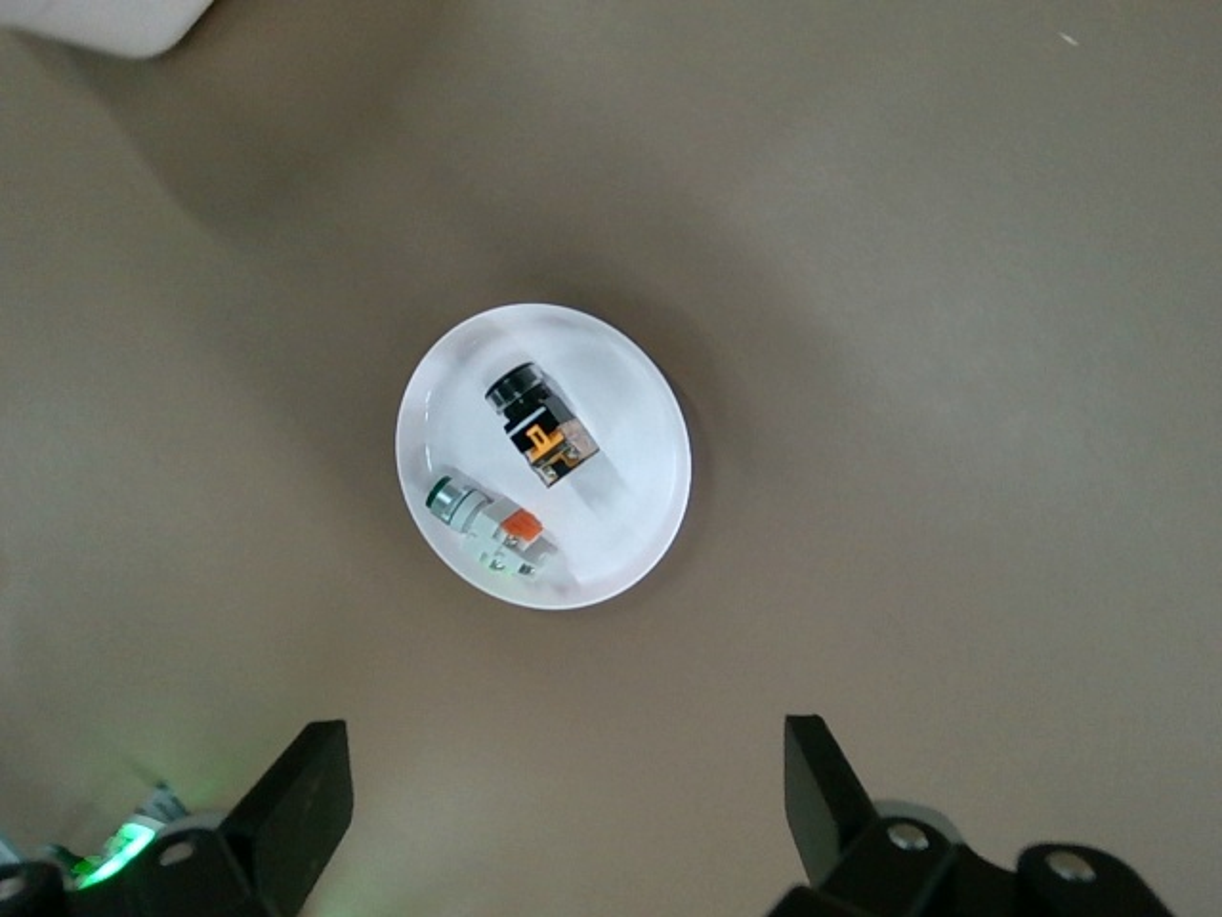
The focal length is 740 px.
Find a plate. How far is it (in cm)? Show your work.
Location: (613, 514)
Endpoints: (543, 304), (543, 608)
Apparent size = 608 − 304 = 304 px
Real size ≈ 18.3 cm
Depth = focal length × real size ÷ apparent size = 740 × 18.3 ÷ 304 = 44.5 cm
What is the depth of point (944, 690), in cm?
42.2
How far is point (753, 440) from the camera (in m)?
0.421
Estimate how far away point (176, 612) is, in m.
0.556
